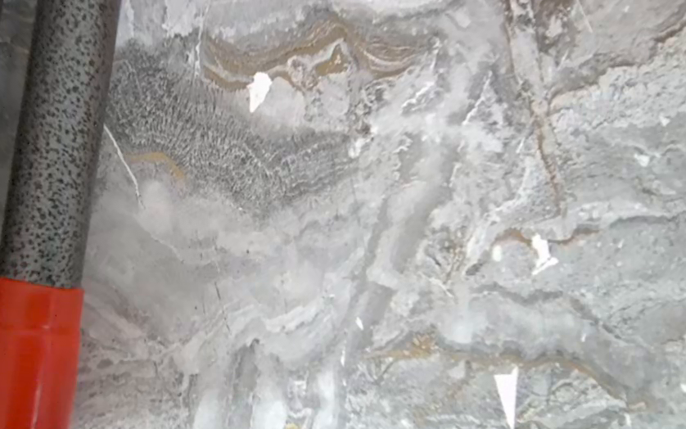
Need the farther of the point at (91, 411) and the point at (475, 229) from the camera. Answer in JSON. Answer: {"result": "point at (475, 229)"}
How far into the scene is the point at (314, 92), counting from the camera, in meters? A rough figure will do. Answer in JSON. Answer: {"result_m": 0.19}
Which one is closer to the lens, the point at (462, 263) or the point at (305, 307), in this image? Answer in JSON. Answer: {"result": "point at (305, 307)"}
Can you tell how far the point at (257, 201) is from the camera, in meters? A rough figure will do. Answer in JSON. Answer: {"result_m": 0.17}
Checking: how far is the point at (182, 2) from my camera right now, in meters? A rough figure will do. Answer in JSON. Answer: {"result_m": 0.17}
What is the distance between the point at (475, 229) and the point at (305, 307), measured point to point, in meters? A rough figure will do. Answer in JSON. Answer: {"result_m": 0.07}
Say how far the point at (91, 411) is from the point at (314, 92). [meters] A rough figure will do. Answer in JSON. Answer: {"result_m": 0.12}
